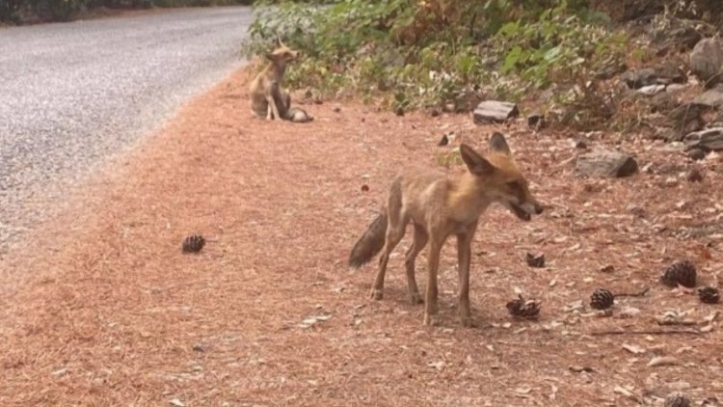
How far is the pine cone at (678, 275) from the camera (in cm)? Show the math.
Endpoints: (660, 277), (697, 277)
Actual span ≈ 20.6 cm
Span in the image = 697 − 660 = 37 px
Focal length ≈ 970 px
Depth = focal length × actual span / span in the image = 970 × 20.6 / 37 = 540.1 cm
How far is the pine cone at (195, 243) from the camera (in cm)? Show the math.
Endpoints: (181, 243), (205, 243)
Actual span ≈ 14.9 cm
Span in the image = 205 − 181 = 24 px
Depth = focal length × actual span / span in the image = 970 × 14.9 / 24 = 602.2 cm
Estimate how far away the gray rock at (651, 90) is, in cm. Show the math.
Endpoints: (635, 91), (666, 86)
Actual span ≈ 32.7 cm
Span in the image = √((666 − 635)² + (91 − 86)²) = 31 px
Depth = focal length × actual span / span in the image = 970 × 32.7 / 31 = 1023.2 cm
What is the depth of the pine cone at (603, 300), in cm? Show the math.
Endpoints: (590, 299), (614, 299)
Actual span ≈ 12.9 cm
Span in the image = 614 − 590 = 24 px
Depth = focal length × actual span / span in the image = 970 × 12.9 / 24 = 521.4 cm
